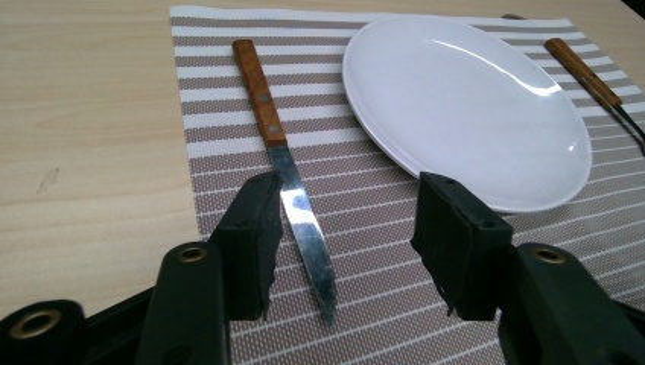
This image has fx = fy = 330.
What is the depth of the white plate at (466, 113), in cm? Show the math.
Physical size ~ 19.8 cm
Opposite edges: (344, 58), (591, 165)
Size in pixels = sqrt((591 - 344)**2 + (165 - 58)**2) = 269 px
Distance = focal length * physical size / size in pixels = 330 * 19.8 / 269 = 24.3 cm
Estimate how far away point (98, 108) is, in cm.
20.0
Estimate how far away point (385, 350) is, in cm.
16.1
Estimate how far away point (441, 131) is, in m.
0.25
